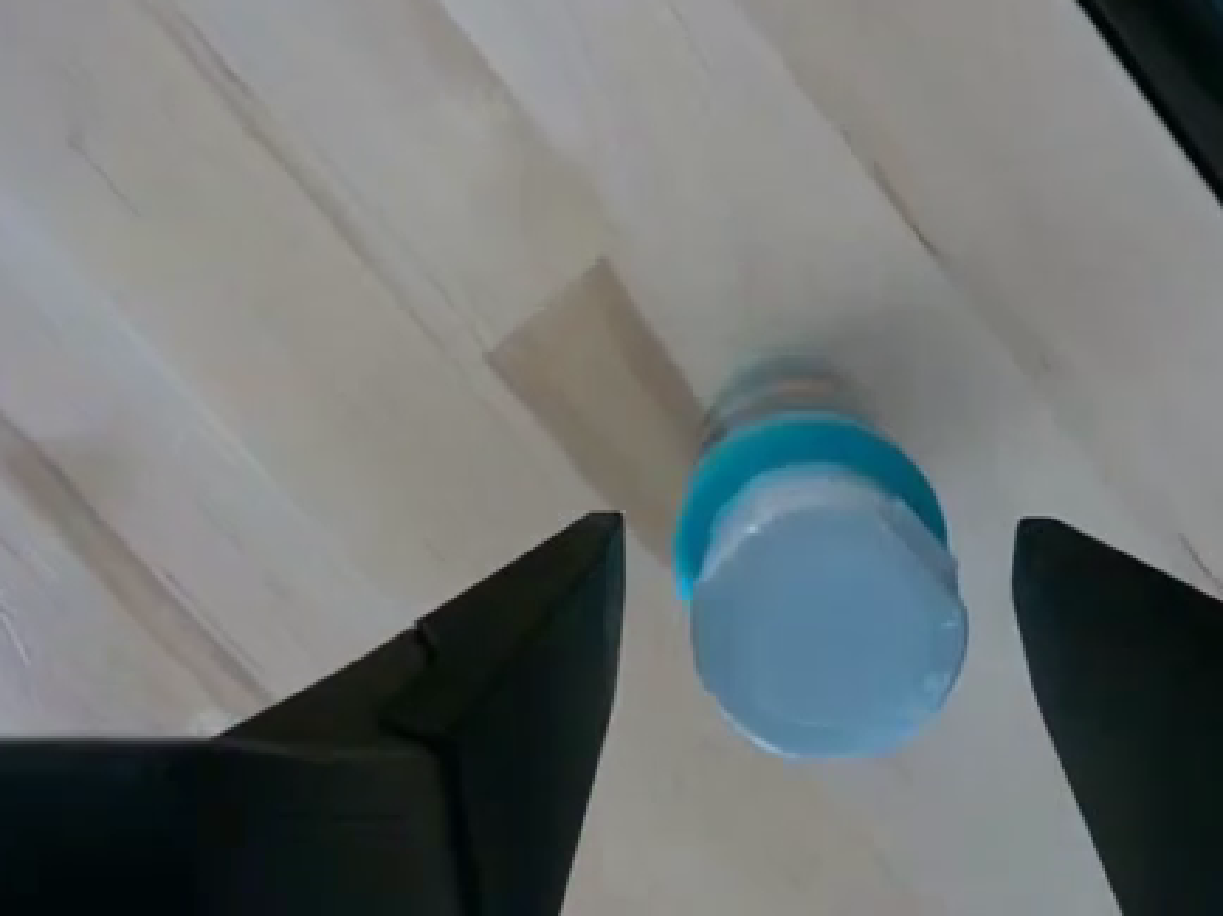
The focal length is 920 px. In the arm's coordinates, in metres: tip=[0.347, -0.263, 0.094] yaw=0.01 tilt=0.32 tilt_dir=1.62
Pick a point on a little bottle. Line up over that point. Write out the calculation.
Little bottle: at (810, 576)
Spot straight below the gripper: (828, 575)
Offset right in the picture ~ -0.003 m
Offset up in the picture ~ 0.004 m
Picture right, in the arm's axes = (cos(yaw), sin(yaw)) = (cos(0.01), sin(0.01)) = (1.000, 0.010)
Picture up, in the arm's axes = (-sin(yaw), cos(yaw)) = (-0.010, 1.000)
Move = offset right * picture right + offset up * picture up = -0.003 * (1.000, 0.010) + 0.004 * (-0.010, 1.000) = (-0.003, 0.004) m
Goal = tip + move = (0.347, -0.263) + (-0.003, 0.004) = (0.344, -0.259) m
Length of the move = sqrt((-0.003)**2 + 0.004**2) = 0.005 m
Already lined up (within 0.02 m)? 0.005 < 0.02, so yes
